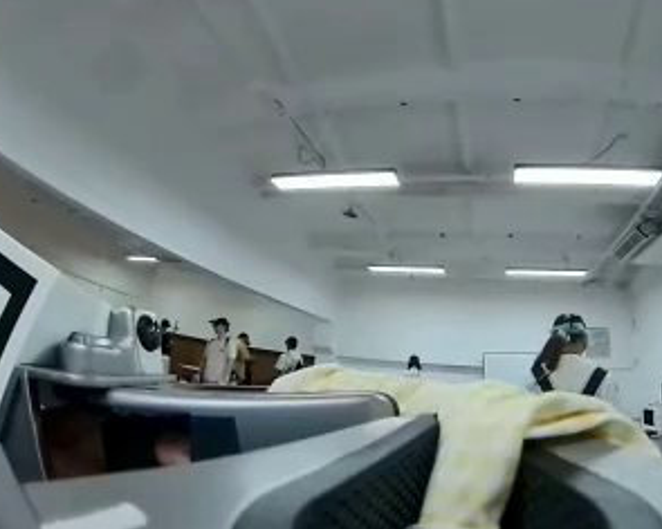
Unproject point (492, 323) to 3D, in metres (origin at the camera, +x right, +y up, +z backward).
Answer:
(2.398, -0.947, -4.697)

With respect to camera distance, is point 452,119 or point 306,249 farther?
point 306,249

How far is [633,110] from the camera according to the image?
1899 mm

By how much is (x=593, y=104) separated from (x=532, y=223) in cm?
198.0

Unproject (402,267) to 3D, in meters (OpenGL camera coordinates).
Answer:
(1.045, -0.053, -4.984)

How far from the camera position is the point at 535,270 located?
399.0cm

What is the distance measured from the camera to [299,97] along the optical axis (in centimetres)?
306.1

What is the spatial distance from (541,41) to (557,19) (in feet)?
0.722

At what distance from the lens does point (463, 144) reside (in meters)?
3.047

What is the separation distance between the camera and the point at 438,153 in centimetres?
329.8

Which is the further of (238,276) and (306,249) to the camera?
(306,249)

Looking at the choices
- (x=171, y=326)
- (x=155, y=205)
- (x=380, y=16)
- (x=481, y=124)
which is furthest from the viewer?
(x=171, y=326)

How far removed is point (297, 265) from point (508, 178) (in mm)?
3365

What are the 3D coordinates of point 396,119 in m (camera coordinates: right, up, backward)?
(0.555, 1.382, -3.051)

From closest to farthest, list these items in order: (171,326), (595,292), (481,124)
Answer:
(481,124) → (595,292) → (171,326)

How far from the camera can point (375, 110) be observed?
118.83 inches

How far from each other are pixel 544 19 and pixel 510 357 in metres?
4.446

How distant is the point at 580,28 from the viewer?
1625mm

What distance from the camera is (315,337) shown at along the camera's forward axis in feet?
19.786

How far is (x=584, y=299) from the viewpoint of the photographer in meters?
4.114

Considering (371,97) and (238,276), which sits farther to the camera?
(238,276)

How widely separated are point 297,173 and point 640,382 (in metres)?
5.425

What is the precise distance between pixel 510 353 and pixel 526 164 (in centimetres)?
343.1
